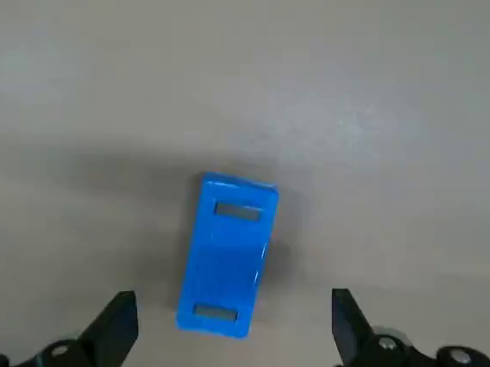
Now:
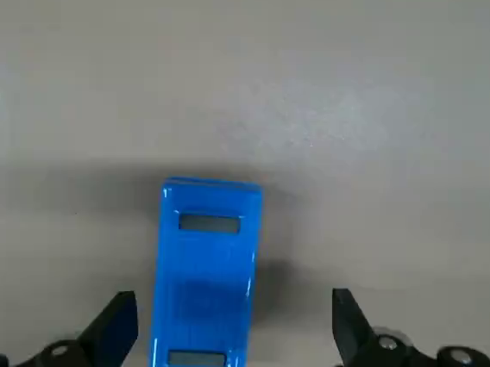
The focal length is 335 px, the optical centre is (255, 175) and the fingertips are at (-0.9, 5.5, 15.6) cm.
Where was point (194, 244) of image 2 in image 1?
[223, 227]
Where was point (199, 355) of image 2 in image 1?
[218, 310]
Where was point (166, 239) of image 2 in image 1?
[202, 221]
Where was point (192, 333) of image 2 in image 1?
[214, 295]
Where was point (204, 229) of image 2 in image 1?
[232, 215]
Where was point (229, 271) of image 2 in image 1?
[247, 250]
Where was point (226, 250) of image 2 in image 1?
[247, 234]
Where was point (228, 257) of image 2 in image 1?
[248, 239]
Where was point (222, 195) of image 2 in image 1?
[248, 192]
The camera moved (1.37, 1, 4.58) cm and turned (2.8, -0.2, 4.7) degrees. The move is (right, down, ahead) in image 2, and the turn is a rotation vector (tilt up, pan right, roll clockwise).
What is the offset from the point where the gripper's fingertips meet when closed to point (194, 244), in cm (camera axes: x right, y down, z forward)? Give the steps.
Match in image 1: (223, 227)
Lens distortion: small
With the camera's turn undone = (223, 227) rotated by (-2.8, 0.2, -4.7) degrees = (229, 246)
Shift in x = 229 − 194 = 35 px
Pixels from centre = 229 − 255 = -26 px
Depth = (focal length × move right − pixels from centre × move ahead) / shift = (335 × 1.37 − (-26) × 4.58) / 35 = (458.95 − (-119.08)) / 35 = 578.03 / 35 = 16.5 cm
Right of the camera = (x − centre x) × depth / focal length = (194 − 255) × 16.5 / 335 = -3.0 cm
Down from the camera = (y − centre y) × depth / focal length = (244 − 175) × 16.5 / 335 = 3.4 cm
Offset = (right, down, depth) − fingertips = (-3.0, 3.4, 16.5) − (-0.9, 5.5, 15.6) = (-2.1, -2.1, 0.9) cm
Between the fingers? no
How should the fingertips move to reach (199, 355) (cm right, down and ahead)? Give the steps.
Match in image 1: (218, 310)
Lens distortion: small
With the camera's turn undone = (218, 310) rotated by (-2.8, 0.2, -4.7) degrees = (231, 332)
Shift in x = 231 − 199 = 32 px
Pixels from centre = 231 − 255 = -24 px
Depth = (focal length × move right − pixels from centre × move ahead) / shift = (335 × 1.37 − (-24) × 4.58) / 32 = (458.95 − (-109.92)) / 32 = 568.87 / 32 = 17.8 cm
Right of the camera = (x − centre x) × depth / focal length = (199 − 255) × 17.8 / 335 = -3.0 cm
Down from the camera = (y − centre y) × depth / focal length = (355 − 175) × 17.8 / 335 = 9.6 cm
Offset = (right, down, depth) − fingertips = (-3.0, 9.6, 17.8) − (-0.9, 5.5, 15.6) = (-2.1, 4.1, 2.2) cm
Between the fingers? no
